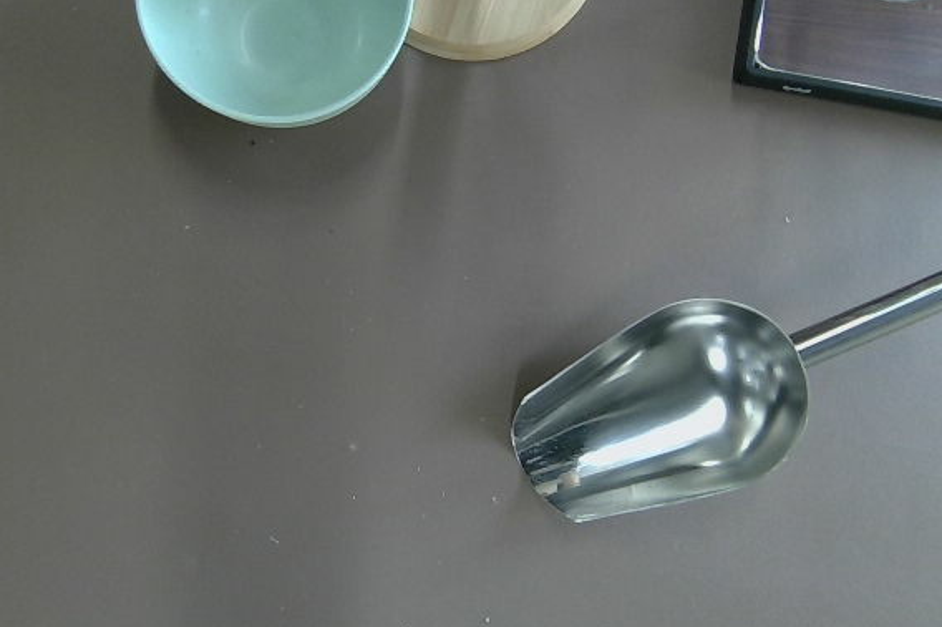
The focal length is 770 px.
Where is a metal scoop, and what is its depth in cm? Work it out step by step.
Location: (682, 408)
Edge pixels: (711, 300), (787, 451)
Size in pixels = √((787 - 711)² + (451 - 300)²) = 169 px
Real size ≈ 8.3 cm
Depth = focal length × real size / size in pixels = 770 × 8.3 / 169 = 37.8 cm
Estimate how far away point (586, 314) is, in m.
0.421
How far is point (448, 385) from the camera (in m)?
0.415
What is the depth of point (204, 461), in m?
0.408
